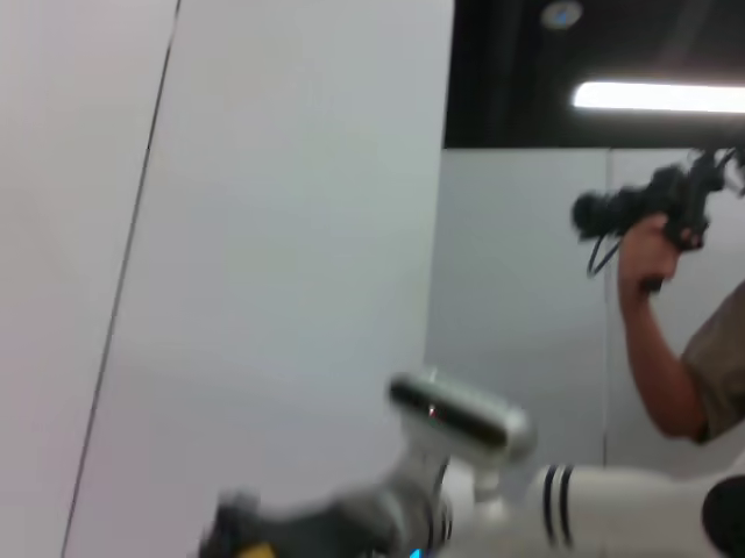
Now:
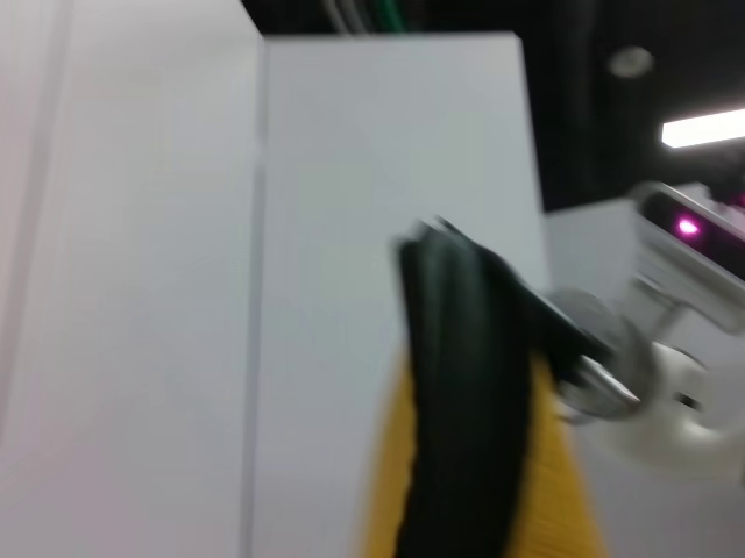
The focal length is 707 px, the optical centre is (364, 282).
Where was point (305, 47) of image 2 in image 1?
out of view
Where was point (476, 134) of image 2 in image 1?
[397, 66]
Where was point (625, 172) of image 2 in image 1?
[534, 122]
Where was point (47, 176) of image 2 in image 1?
out of view
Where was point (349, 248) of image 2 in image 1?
[252, 156]
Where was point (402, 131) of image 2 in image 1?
[324, 47]
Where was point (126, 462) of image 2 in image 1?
out of view
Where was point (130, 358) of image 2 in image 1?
out of view
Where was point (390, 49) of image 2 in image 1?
out of view
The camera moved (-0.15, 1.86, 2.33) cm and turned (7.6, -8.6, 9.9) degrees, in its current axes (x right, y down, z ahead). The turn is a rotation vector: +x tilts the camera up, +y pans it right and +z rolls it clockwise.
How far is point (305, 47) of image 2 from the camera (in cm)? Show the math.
Match in image 1: out of view, so can't triangulate
Estimated depth ≈ 102.6 cm
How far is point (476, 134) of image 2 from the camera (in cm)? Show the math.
Match in image 1: (397, 66)
Lens distortion: small
With the camera's turn undone = (397, 66) rotated by (-7.6, 8.6, -9.9) degrees = (472, 151)
Parallax in y = 151 − 134 = 17 px
Pixels from centre = 151 − 282 = -131 px
Depth = (focal length × move down − pixels from centre × move ahead) ÷ parallax = (707 × 1.86 − (-131) × 2.33) ÷ 17 = (1315.02 − (-305.23)) ÷ 17 = 1620.25 ÷ 17 = 95.3 cm
